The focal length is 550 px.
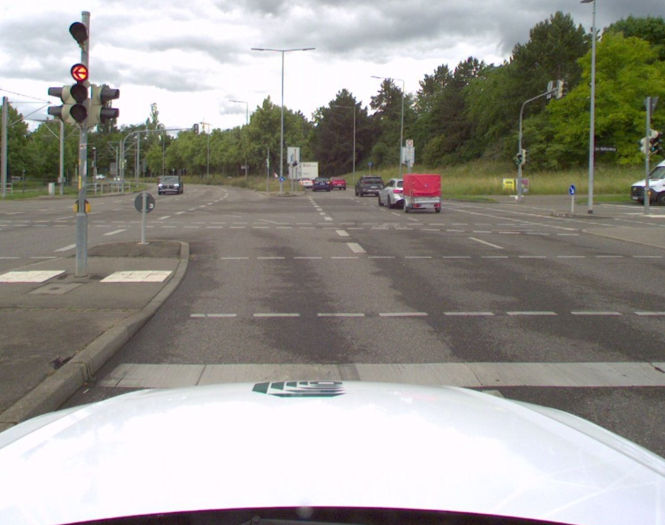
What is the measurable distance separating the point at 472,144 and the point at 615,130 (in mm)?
20815

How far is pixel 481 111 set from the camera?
6084 centimetres

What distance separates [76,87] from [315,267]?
458 centimetres

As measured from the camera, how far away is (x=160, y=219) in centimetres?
1881

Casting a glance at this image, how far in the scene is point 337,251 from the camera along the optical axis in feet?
36.4

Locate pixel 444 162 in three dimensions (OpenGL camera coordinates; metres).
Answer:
(13.84, 12.69, -69.66)

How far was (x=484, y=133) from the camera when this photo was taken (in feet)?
227

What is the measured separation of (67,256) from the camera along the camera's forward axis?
10.2 metres

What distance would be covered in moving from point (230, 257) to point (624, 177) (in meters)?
37.5

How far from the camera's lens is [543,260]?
10006 millimetres

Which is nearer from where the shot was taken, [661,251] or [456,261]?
[456,261]

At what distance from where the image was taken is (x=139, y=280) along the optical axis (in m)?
7.74

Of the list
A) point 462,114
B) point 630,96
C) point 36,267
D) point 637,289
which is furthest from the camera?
point 462,114

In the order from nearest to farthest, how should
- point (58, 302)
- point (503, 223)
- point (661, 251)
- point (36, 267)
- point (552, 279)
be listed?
point (58, 302), point (552, 279), point (36, 267), point (661, 251), point (503, 223)

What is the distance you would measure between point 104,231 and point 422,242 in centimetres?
854

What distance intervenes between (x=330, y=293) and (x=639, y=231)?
35.4ft

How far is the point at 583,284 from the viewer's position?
25.8ft

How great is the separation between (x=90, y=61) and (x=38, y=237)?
7347mm

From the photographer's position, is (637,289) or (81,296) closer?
(81,296)

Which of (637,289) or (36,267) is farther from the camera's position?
(36,267)

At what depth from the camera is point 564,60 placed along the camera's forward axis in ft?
182

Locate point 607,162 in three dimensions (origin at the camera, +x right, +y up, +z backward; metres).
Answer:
(23.56, 8.73, -48.88)

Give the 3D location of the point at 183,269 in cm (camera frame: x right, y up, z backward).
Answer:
(-244, -9, -884)
